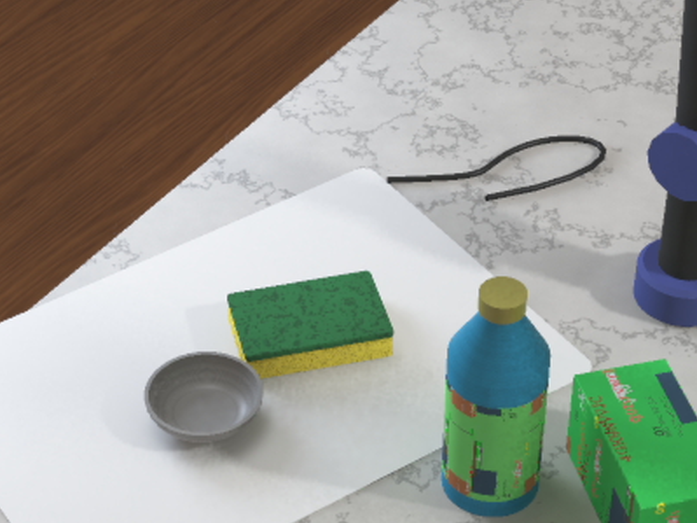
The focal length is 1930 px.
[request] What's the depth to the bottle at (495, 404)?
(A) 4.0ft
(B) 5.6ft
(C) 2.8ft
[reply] (A)
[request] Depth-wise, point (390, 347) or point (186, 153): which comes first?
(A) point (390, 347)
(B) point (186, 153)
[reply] (A)
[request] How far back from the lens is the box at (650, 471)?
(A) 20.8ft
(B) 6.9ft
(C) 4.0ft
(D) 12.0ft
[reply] (C)
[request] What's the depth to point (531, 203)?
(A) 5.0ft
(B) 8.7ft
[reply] (A)
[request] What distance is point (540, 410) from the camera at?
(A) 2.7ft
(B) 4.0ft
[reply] (B)
